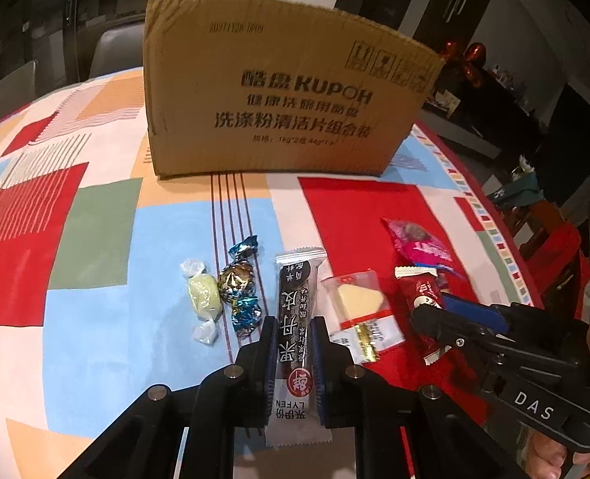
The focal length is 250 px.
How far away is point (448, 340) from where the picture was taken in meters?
0.11

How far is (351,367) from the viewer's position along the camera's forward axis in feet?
0.25

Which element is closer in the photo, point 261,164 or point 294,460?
point 294,460

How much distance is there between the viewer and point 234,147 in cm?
19.1

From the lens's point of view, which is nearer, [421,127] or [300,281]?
[300,281]

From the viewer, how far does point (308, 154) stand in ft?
0.71

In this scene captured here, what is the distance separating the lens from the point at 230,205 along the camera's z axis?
0.19 m

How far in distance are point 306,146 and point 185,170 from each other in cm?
10.5

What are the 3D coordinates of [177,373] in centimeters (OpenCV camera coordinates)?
(-6.6, 7.4, 11.5)

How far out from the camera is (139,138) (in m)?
0.22

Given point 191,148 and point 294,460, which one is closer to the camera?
point 294,460

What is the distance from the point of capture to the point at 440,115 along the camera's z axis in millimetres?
1936

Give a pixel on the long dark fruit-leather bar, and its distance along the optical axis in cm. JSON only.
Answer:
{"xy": [296, 309], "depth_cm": 12.2}

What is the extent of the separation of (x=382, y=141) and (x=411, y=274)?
13.6 centimetres

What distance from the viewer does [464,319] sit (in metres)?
0.11

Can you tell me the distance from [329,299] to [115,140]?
0.919 feet

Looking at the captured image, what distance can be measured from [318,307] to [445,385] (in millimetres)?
120

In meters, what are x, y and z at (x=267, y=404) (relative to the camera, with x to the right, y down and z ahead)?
(-0.009, 0.052, 0.068)

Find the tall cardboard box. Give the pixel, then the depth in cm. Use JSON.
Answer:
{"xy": [280, 105], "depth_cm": 16.8}
